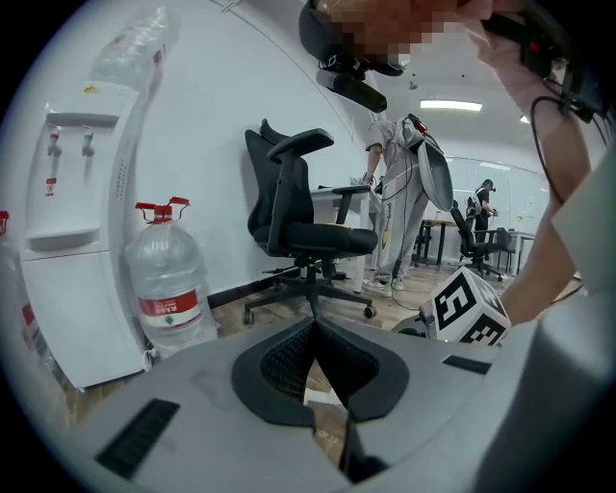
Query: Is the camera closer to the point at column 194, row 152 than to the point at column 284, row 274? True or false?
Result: True
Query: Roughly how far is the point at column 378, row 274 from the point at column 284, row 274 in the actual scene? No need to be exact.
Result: About 0.70 m
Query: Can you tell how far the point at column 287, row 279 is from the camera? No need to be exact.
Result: About 0.87 m
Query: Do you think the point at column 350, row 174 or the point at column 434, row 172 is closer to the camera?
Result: The point at column 434, row 172
